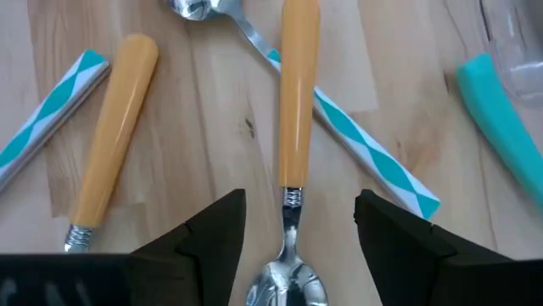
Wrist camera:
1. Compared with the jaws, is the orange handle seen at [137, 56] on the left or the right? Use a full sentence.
The orange handle seen at [137, 56] lies to the gripper's left.
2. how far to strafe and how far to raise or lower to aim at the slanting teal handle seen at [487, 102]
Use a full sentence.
The planar move that aligns the end effector with the slanting teal handle seen at [487, 102] is 10.6 centimeters to the right and 3.0 centimeters up.
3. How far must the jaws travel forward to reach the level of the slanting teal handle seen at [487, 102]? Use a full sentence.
To be level with the slanting teal handle seen at [487, 102], the gripper must still advance 5.4 centimeters.
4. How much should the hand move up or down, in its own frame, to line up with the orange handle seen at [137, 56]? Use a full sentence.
The gripper's vertical error to the orange handle seen at [137, 56], expressed in its own frame, is 5.4 centimeters up.
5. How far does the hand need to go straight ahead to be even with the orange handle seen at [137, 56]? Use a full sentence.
The fingertips would come level with the orange handle seen at [137, 56] after a forward move of 5.1 centimeters.
